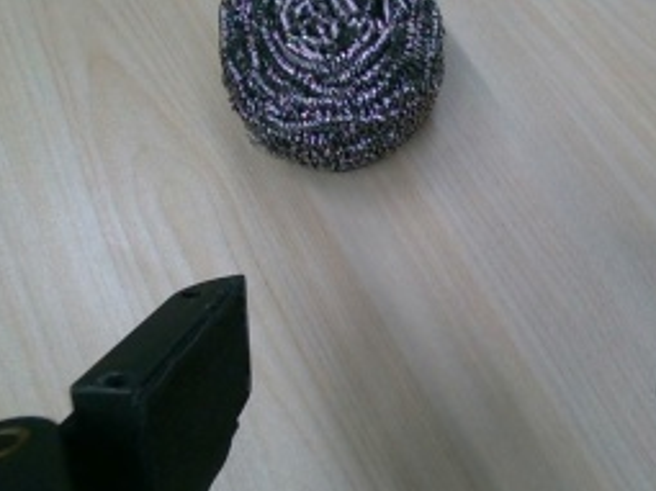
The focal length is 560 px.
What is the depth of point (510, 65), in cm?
17.3
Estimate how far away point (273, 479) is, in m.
0.146
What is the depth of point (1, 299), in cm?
15.8
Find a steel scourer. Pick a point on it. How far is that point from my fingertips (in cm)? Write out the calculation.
Where the fingertips would meet: pixel (444, 297), depth ≈ 11.2 cm
Steel scourer: pixel (333, 52), depth ≈ 13.5 cm
Forward = object depth - fingertip depth = 13.5 - 11.2 = 2.3 cm
Right of the fingertips ≈ -2.5 cm
Down from the fingertips ≈ -5.8 cm
Distance = √(forward² + right² + down²) = √(2.3² + (-2.5)² + (-5.8)²) = 6.7 cm
